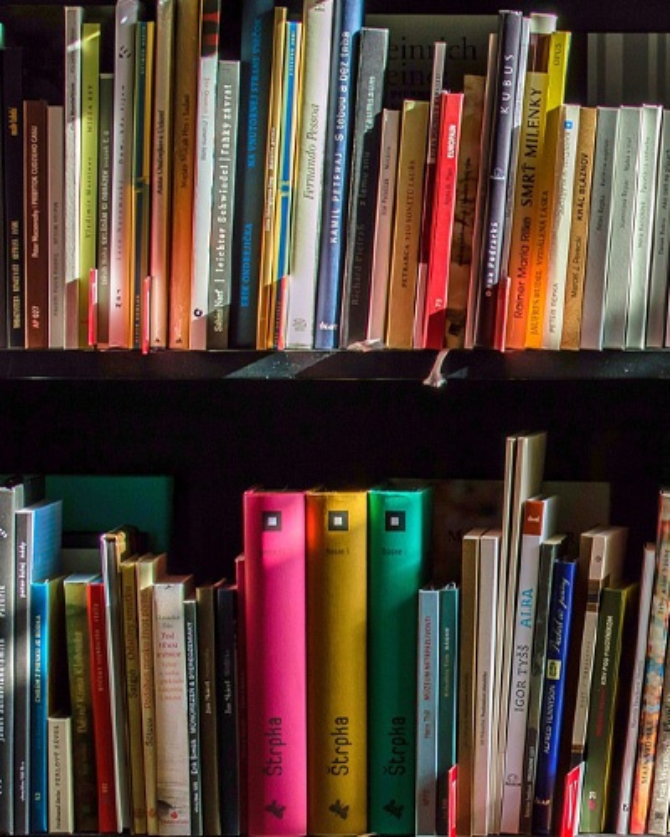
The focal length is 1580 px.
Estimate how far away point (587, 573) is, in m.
1.148
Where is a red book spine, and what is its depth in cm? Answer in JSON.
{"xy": [441, 220], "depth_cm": 111.9}
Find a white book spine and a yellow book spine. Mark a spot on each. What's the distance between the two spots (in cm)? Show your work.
White book spine: at (74, 164), depth ≈ 114.2 cm
Yellow book spine: at (407, 223), depth ≈ 113.2 cm
Gap across the image ≈ 24.4 cm
Depth gap = 114.2 − 113.2 = 1.0 cm
Straight-line distance = √(gap across the image² + depth gap²) = √(24.4² + 1.0²) = 24.4 cm
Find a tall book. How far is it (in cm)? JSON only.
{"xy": [364, 184], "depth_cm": 113.6}
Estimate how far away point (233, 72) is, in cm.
112.8
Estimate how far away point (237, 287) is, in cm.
113.8
